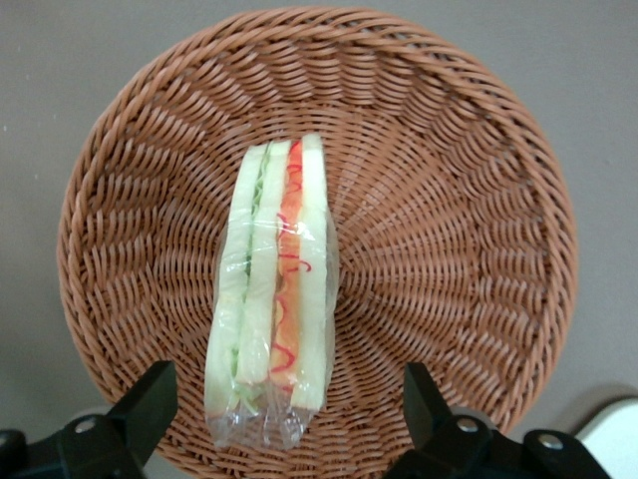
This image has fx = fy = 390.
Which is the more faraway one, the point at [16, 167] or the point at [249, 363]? the point at [16, 167]
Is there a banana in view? No, I don't see a banana.
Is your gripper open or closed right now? My gripper is open, with its two black fingers spread apart.
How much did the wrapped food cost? I can't tell its price from the photo.
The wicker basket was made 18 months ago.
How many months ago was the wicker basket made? It was made 18 months ago.
